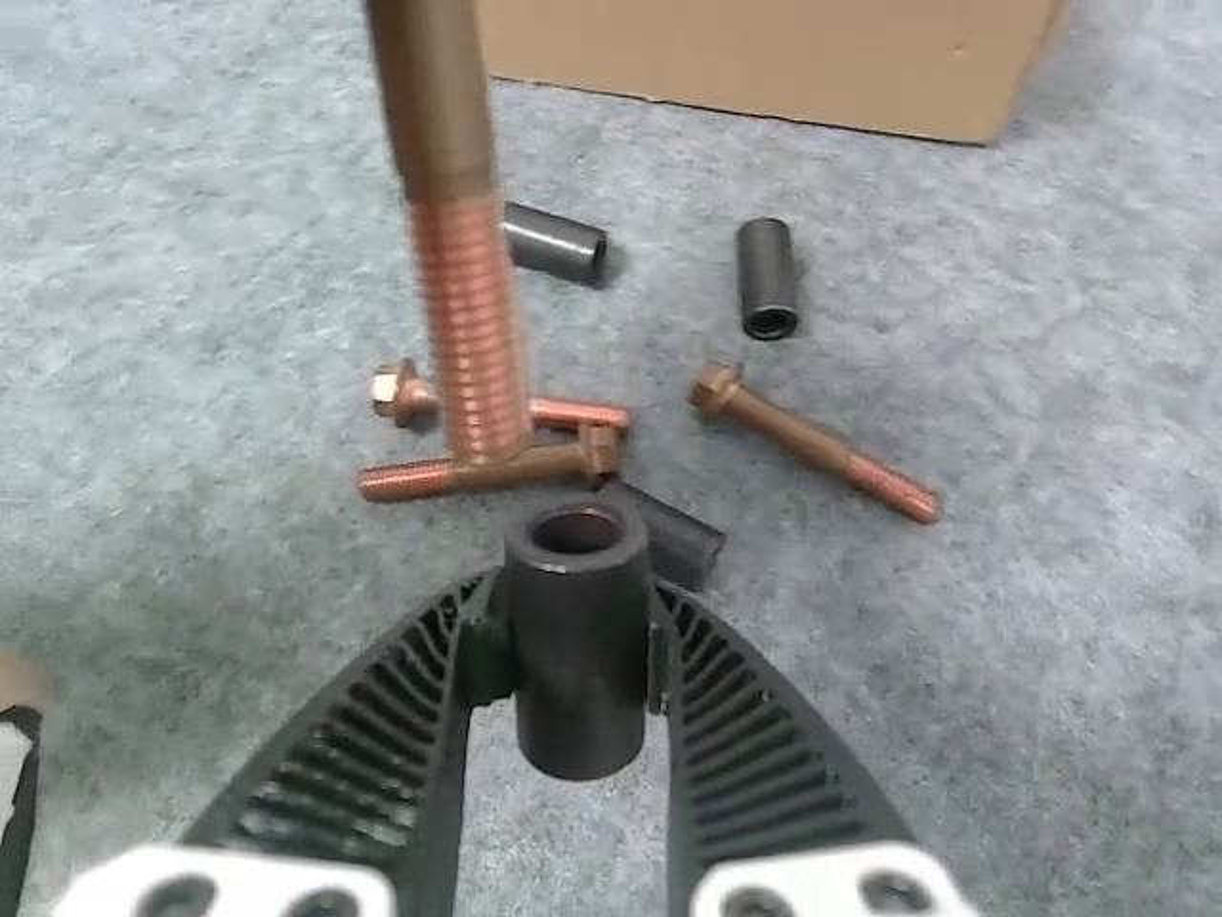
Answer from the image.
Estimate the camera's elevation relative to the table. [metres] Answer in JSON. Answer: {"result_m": 0.229}
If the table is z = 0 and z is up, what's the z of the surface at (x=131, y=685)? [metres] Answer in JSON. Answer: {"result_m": 0.000}
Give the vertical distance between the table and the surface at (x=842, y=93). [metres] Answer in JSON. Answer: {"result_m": 0.016}
